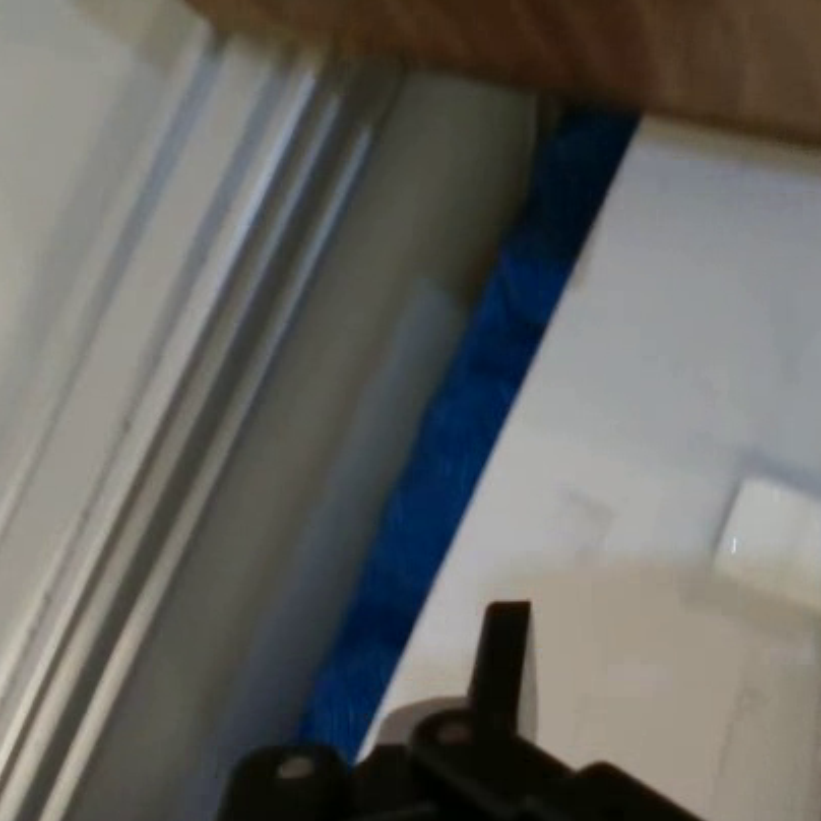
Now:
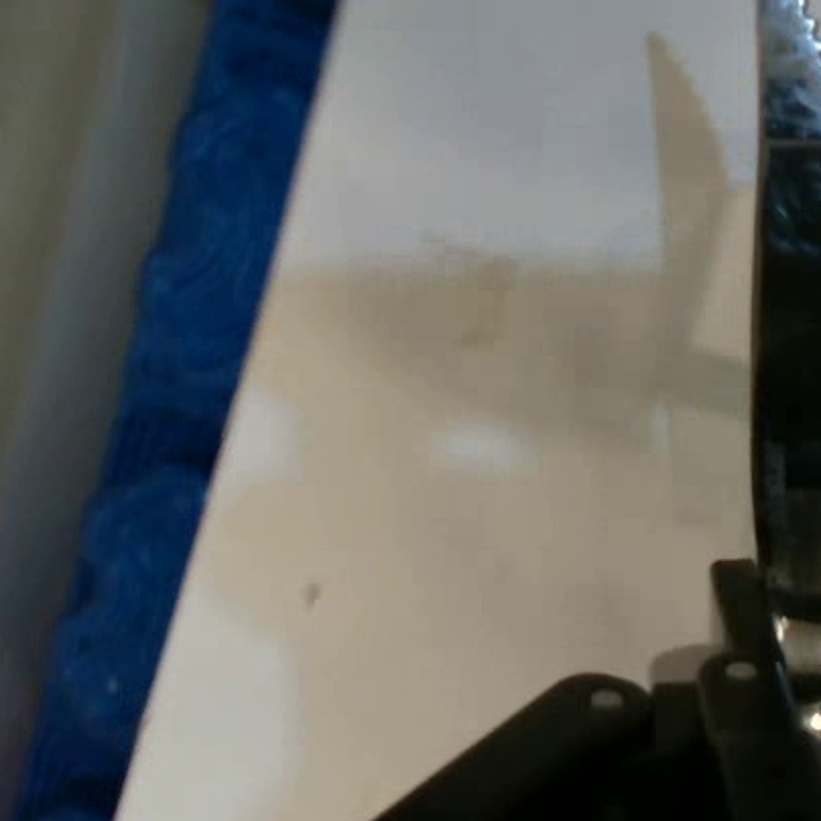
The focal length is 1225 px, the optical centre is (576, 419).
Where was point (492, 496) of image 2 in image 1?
[583, 652]
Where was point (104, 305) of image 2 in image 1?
[357, 522]
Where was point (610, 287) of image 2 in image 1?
[670, 528]
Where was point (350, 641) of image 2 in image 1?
hidden
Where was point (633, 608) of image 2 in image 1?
[663, 737]
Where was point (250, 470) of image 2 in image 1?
[440, 619]
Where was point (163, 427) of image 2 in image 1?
[383, 614]
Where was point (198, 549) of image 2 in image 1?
[400, 666]
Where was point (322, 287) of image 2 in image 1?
[499, 510]
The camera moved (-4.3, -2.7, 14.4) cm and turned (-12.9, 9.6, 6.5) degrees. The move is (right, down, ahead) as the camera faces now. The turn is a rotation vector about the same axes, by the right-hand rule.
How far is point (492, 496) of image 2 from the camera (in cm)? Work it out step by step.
Same point in image 1: (583, 652)
Lens distortion: small
With the camera's turn undone = (583, 652) rotated by (12.9, -9.6, -6.5) degrees = (388, 384)
Disparity in y = 384 − 496 = -112 px
Pixels from centre = 384 − 419 = -35 px
Depth = (focal length × move down − pixels from centre × move ahead) ÷ disparity = (1225 × (-2.7) − (-35) × 14.4) ÷ (-112) = (-3307.5 − (-504)) ÷ (-112) = -2803.5 ÷ (-112) = 25.0 cm
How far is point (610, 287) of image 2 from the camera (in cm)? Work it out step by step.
Same point in image 1: (670, 528)
Lens distortion: small
With the camera's turn undone = (670, 528) rotated by (12.9, -9.6, -6.5) degrees = (460, 251)
Disparity in x = 460 − 610 = -150 px
Pixels from centre = 460 − 576 = -116 px
Depth = (focal length × move right − pixels from centre × move ahead) ÷ disparity = (1225 × (-4.3) − (-116) × 14.4) ÷ (-150) = (-5267.5 − (-1670.4)) ÷ (-150) = -3597.1 ÷ (-150) = 24.0 cm
